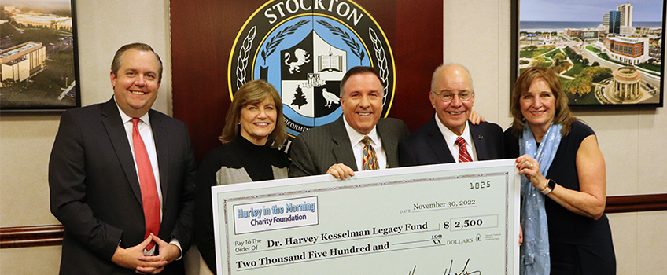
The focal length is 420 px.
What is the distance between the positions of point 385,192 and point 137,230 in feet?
3.58

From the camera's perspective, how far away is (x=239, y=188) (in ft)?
5.17

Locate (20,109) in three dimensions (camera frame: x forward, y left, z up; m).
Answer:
(2.16, 1.61, 0.14)

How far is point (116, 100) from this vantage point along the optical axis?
191 centimetres

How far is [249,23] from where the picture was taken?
2.33 metres

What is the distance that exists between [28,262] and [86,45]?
120cm

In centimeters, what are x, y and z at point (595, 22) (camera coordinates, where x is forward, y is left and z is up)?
(272, -168, 74)

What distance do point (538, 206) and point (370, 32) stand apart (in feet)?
4.24

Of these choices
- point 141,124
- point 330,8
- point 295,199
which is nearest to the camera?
point 295,199

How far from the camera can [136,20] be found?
89.8 inches

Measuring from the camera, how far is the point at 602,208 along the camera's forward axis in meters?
1.93

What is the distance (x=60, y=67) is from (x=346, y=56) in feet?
4.98

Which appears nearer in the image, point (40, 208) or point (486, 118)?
point (40, 208)

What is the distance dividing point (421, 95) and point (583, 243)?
1140 millimetres

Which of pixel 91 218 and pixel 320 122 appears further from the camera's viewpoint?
pixel 320 122

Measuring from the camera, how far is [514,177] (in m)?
1.84

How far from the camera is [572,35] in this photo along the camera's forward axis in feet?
8.84

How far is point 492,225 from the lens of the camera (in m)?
1.83

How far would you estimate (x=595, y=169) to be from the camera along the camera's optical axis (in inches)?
75.6

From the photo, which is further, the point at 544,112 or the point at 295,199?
the point at 544,112

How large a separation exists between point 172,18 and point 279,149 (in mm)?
901

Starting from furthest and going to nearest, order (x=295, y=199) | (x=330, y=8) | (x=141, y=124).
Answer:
1. (x=330, y=8)
2. (x=141, y=124)
3. (x=295, y=199)

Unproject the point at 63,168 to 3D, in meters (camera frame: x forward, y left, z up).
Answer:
(1.78, 1.14, -0.13)
